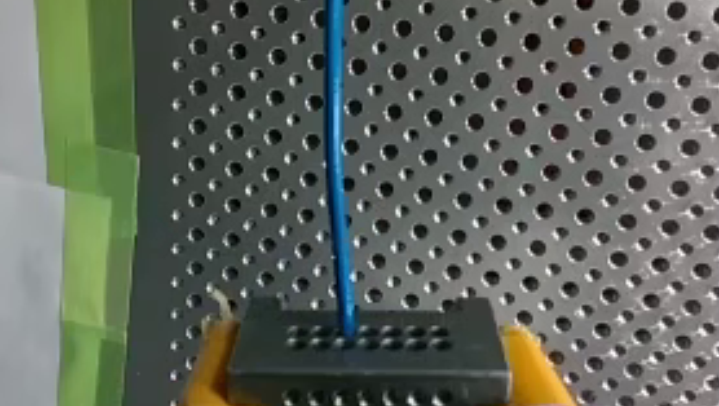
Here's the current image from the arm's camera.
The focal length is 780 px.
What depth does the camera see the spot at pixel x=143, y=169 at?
Approx. 0.41 m

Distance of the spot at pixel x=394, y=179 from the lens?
Approx. 0.40 m

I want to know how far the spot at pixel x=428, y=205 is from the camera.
Approx. 0.40 m

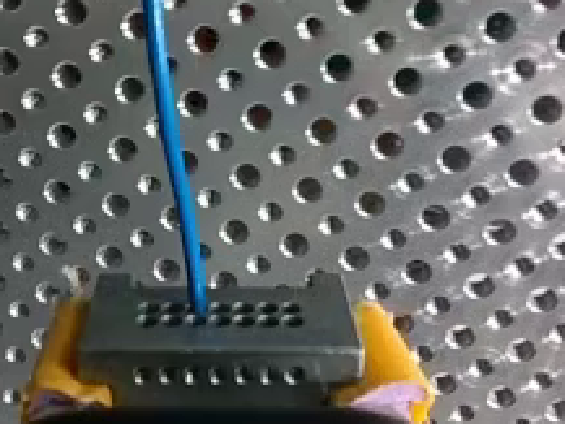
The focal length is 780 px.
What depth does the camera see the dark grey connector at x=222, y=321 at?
Approx. 0.12 m

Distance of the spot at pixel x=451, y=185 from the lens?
Approx. 0.25 m

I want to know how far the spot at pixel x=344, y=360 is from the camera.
Approx. 0.11 m

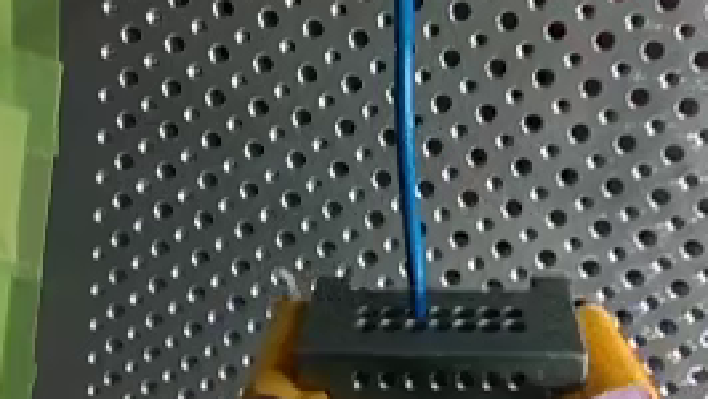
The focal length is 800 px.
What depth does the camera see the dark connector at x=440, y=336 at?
Approx. 0.11 m

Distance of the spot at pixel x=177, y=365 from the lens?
Approx. 0.42 m

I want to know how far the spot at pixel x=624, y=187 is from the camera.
Approx. 0.34 m

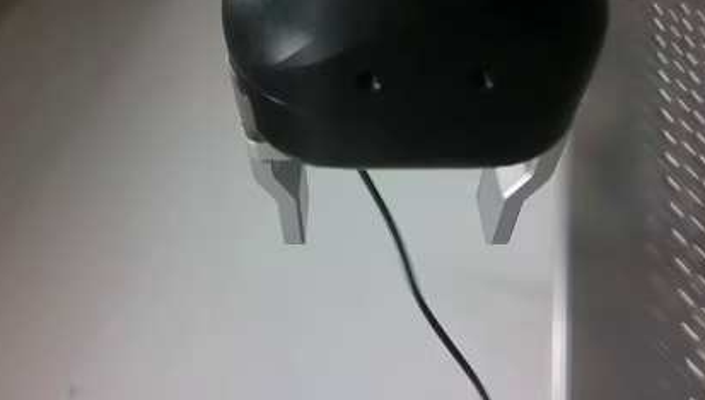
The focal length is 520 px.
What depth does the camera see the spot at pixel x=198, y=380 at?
Approx. 0.33 m

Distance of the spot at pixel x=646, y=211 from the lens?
Approx. 0.33 m

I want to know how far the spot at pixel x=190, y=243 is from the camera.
Approx. 0.40 m

